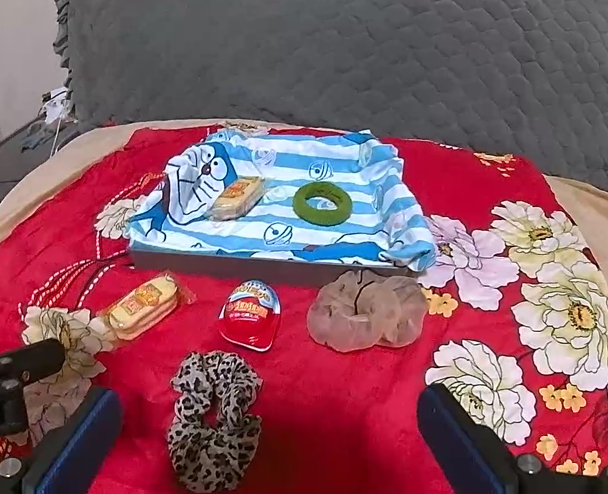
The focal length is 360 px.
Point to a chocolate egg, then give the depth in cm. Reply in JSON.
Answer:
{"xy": [250, 316], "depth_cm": 29.8}

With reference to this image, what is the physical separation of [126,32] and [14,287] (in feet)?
2.109

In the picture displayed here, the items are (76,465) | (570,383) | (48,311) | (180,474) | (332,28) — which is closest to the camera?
(76,465)

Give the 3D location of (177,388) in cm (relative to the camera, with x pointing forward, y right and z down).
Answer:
(24.4, -9.5, 10.6)

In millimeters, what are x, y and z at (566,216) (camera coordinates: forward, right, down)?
(431, 393, -56)

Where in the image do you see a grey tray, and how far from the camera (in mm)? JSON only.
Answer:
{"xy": [217, 267], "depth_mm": 368}

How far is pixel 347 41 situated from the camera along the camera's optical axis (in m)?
0.634

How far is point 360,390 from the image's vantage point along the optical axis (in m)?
0.270

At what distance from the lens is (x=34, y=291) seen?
333 millimetres

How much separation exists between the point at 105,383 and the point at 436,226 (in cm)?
41.3

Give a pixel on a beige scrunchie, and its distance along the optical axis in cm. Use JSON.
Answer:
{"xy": [366, 312], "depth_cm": 28.9}

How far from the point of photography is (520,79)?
595 mm

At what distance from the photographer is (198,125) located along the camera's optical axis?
2.356 feet

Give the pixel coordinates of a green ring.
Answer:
(322, 202)

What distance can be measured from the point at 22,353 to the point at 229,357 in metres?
0.170

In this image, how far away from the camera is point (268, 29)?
2.108 ft

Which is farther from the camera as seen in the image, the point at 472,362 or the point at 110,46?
the point at 110,46

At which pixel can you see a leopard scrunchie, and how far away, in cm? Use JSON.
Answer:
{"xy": [214, 421], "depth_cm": 23.4}

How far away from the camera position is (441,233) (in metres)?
0.428

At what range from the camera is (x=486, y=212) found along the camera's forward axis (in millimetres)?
458

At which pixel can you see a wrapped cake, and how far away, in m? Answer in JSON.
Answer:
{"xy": [237, 198], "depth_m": 0.439}

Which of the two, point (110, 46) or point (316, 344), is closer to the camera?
point (316, 344)

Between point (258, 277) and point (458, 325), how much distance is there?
20.5cm
